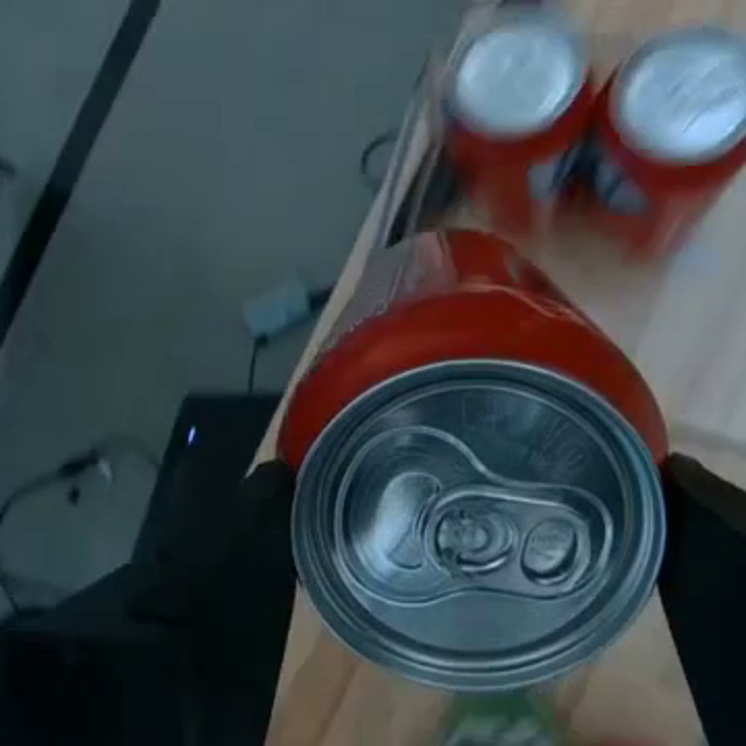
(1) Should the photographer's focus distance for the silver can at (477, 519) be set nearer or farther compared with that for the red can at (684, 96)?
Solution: Nearer
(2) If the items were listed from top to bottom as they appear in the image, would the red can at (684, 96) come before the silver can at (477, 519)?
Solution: Yes
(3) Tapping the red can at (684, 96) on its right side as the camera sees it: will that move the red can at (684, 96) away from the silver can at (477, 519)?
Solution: No
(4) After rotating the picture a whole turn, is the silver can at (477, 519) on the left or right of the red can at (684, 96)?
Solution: Left
